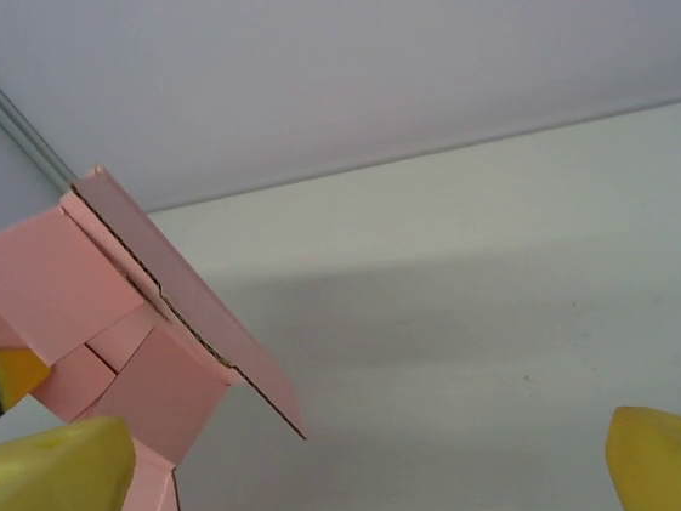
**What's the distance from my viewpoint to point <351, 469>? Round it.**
Estimated at 13 in.

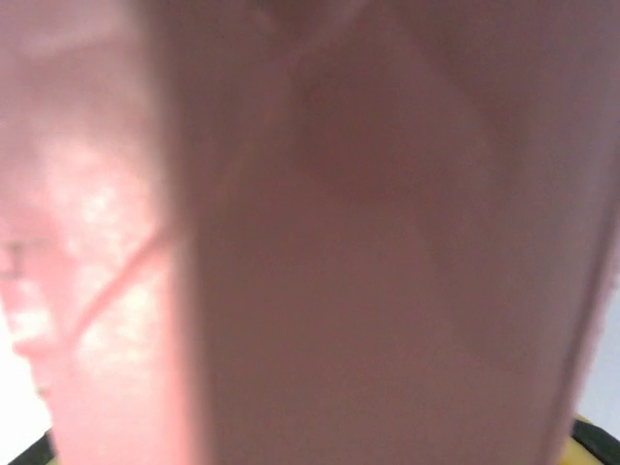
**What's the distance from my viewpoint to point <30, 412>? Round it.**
Estimated at 5 in.

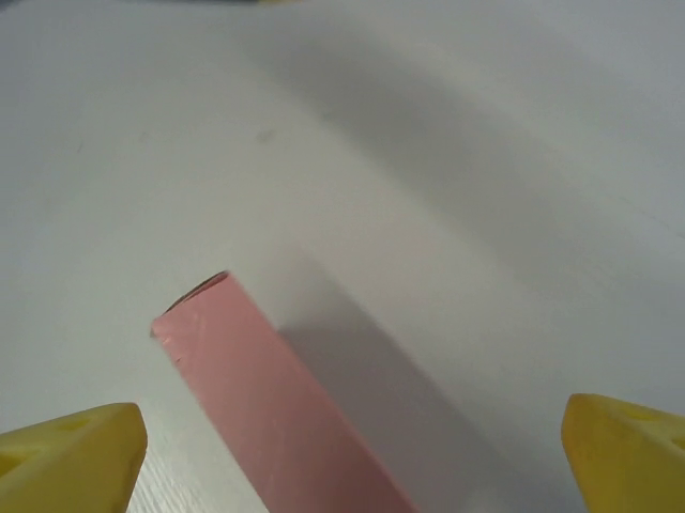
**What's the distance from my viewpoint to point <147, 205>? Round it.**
Estimated at 13 in.

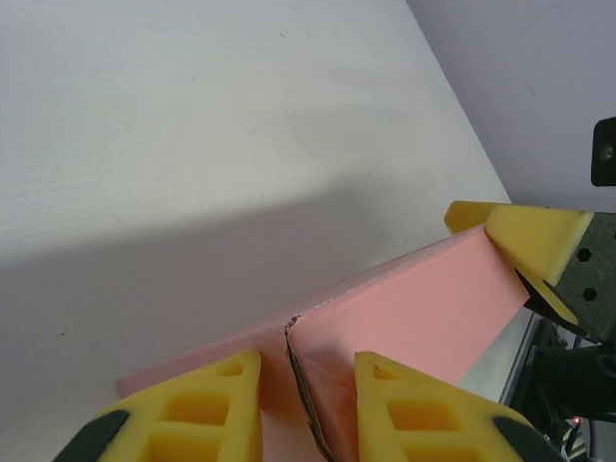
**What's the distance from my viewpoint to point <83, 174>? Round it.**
Estimated at 6 in.

